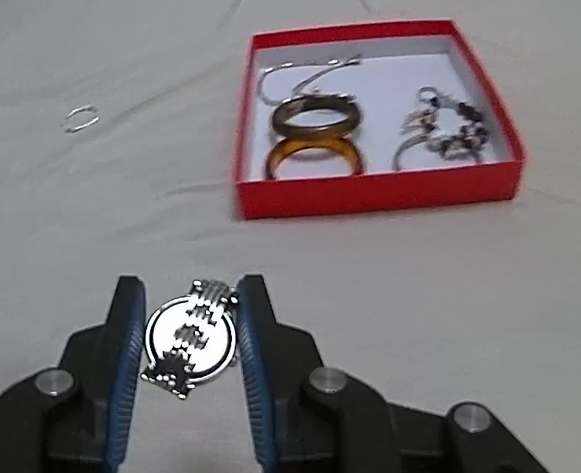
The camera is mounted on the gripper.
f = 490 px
1. Can you tell if point (198, 276) is more than 16 centimeters away from the camera? Write 1 for yes and 0 for no.
1
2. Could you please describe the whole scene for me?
A dark gripper with two fingers is positioned around a shiny silver, round-faced item on a pale, slightly wrinkled cloth. Behind it sits an open red box with a white interior holding bangles and other jewelry. A small silver ring-shaped item lies on the cloth to the left of the box.
3. Depth reading at the silver watch near (191, 334)?
12.2 centimeters.
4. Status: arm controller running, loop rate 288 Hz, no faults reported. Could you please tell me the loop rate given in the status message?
288 Hz
5. Based on this photo, what's the distance between point (97, 269) and the silver watch near (191, 334)?
22.6 centimeters.
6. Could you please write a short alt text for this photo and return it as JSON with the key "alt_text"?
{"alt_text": "A robot gripper over a shiny silver piece on a pale cloth, with a red-edged box of jewelry nearby"}
7. Say whether point (212, 211) is located less than 60 centimeters from the camera that shot this. Write 1 for yes and 0 for no.
1
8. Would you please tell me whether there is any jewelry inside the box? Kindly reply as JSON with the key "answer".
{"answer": "yes"}
